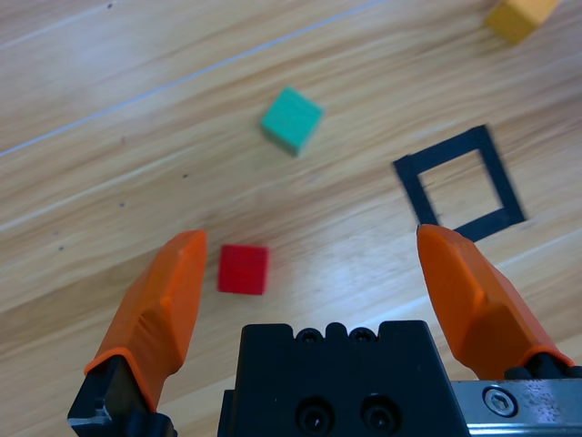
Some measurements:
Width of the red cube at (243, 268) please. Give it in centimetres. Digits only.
4.2
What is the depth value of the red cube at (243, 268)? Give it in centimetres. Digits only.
30.8
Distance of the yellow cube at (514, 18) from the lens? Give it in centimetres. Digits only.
32.4
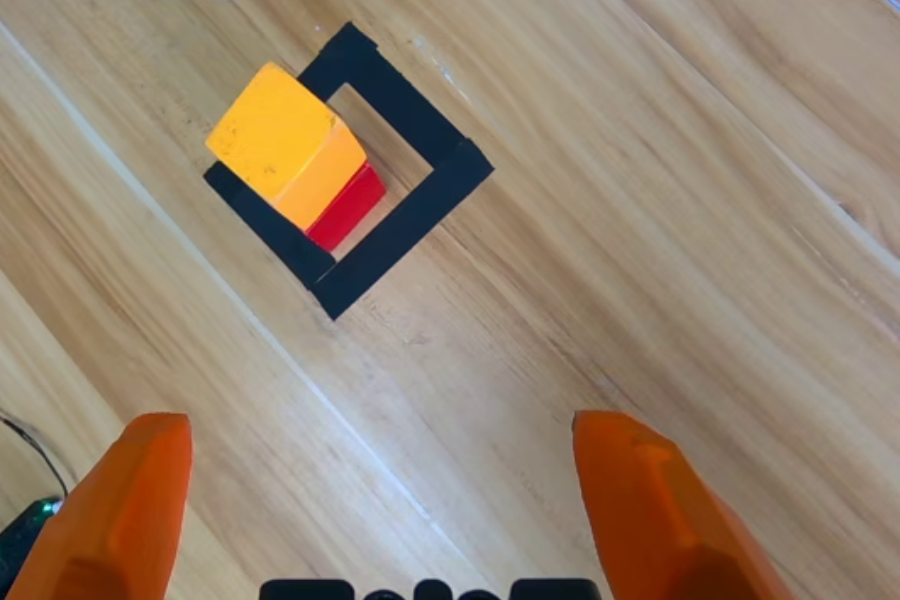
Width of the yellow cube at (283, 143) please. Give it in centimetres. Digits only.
5.2
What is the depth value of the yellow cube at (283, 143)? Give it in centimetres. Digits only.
24.2
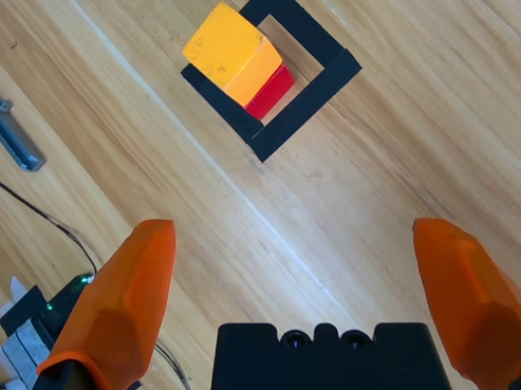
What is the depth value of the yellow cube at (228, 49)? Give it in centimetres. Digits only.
24.2
